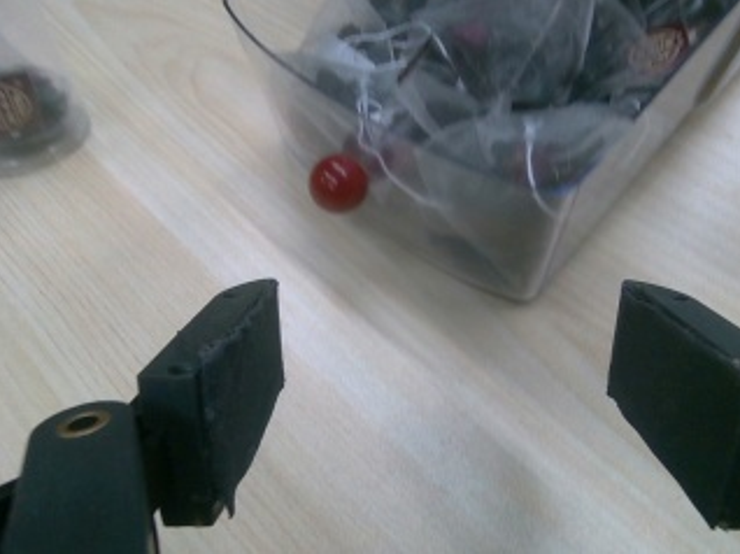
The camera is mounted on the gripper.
To fit around the small red knob near (338,180), the fingers should spread 0.7in.
